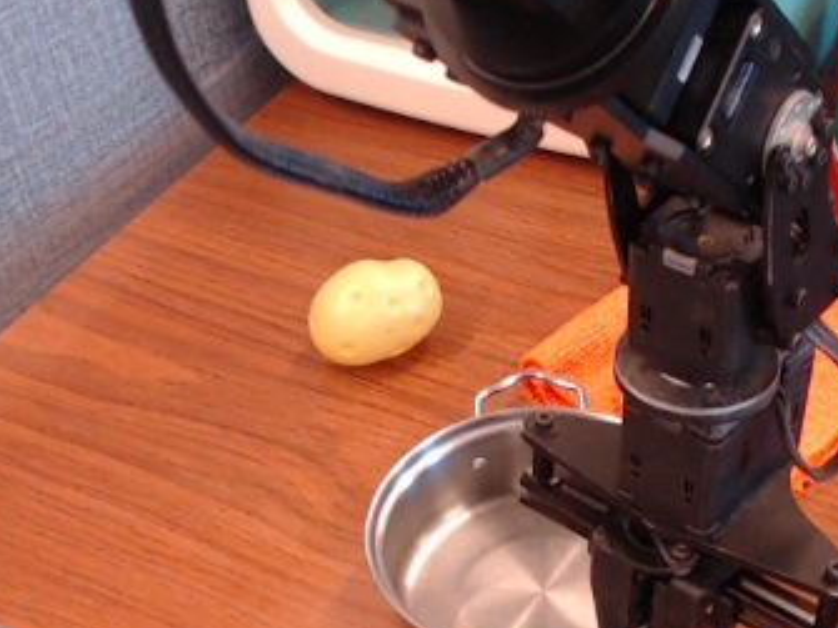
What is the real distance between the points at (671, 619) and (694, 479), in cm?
4.6
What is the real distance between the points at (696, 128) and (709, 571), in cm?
14.0
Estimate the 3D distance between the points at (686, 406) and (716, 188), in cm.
6.5
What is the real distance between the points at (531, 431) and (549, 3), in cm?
18.9
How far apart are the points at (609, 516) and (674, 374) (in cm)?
6.3
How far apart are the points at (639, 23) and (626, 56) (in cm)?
0.5
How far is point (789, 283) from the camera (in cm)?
33.5
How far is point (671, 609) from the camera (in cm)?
39.6
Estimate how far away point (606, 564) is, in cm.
40.4
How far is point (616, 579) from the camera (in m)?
0.40
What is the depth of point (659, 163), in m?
0.29
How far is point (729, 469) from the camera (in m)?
0.37
